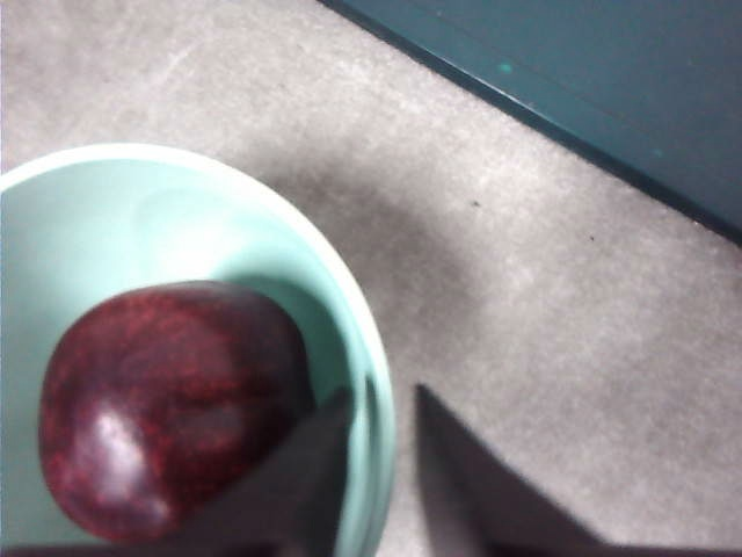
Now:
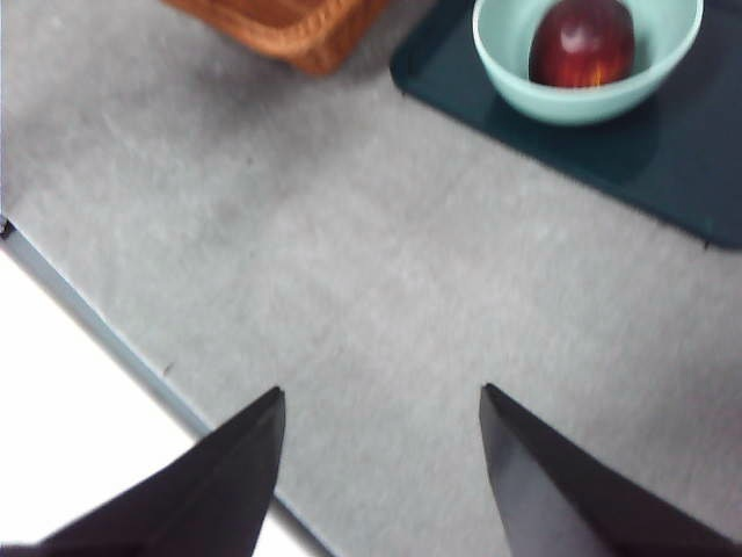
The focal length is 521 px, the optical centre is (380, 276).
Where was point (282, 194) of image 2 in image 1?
out of view
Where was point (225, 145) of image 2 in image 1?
out of view
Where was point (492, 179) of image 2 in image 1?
[416, 156]
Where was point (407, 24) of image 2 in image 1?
out of view
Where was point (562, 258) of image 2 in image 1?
[563, 337]
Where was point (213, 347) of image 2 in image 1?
out of view
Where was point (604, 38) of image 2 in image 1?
out of view
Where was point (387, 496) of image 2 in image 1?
out of view
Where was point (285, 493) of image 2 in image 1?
out of view
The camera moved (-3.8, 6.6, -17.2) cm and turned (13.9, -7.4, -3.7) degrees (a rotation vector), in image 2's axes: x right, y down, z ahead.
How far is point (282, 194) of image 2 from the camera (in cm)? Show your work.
In image 1: out of view, so can't triangulate
Estimated depth ~ 36.9 cm
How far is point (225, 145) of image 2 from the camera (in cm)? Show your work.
In image 1: out of view, so can't triangulate
Estimated depth ~ 39.8 cm
